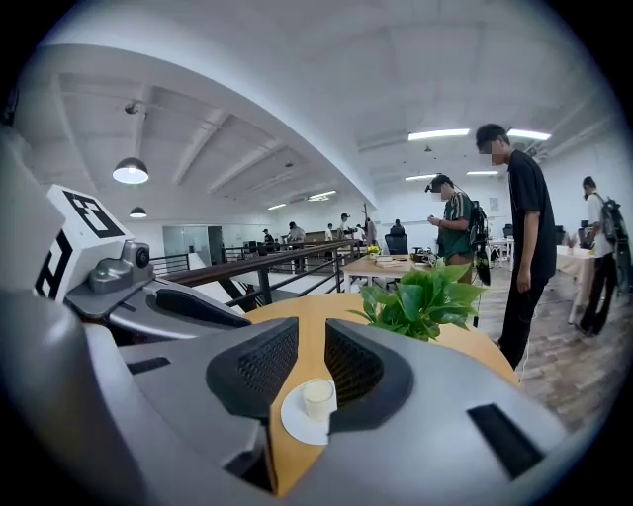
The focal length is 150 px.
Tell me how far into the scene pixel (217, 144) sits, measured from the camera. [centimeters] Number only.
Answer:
292.9
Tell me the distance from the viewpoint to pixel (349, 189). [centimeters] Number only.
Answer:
316.0
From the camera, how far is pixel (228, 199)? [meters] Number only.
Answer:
5.980
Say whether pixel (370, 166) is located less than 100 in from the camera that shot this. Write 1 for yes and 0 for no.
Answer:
0
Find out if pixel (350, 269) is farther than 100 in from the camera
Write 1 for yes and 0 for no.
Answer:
0
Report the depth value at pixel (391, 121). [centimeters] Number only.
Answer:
247.2
